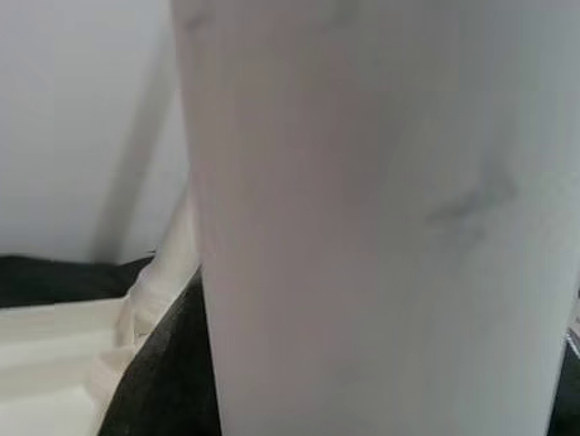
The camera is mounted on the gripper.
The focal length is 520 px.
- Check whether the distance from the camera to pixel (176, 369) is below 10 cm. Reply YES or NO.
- YES.
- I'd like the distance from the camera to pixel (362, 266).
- 5.5 cm.
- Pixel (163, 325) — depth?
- 7.1 cm.
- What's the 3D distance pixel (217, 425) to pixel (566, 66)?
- 5.4 cm.
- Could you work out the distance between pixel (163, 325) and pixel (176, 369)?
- 1.0 cm.
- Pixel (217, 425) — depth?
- 6.1 cm.
